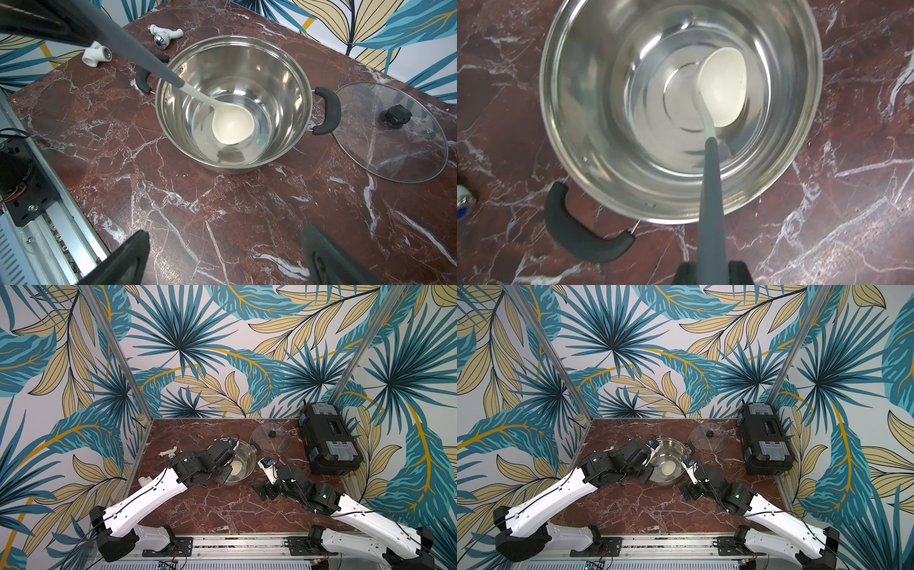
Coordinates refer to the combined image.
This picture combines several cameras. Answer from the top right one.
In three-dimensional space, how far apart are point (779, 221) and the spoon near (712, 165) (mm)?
231 millimeters
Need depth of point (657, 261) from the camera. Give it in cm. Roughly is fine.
37 centimeters
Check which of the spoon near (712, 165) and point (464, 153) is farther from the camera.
point (464, 153)
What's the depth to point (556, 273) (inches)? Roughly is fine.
15 inches
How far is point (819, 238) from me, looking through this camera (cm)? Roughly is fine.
33 centimeters
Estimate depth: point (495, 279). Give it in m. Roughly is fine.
0.40 meters
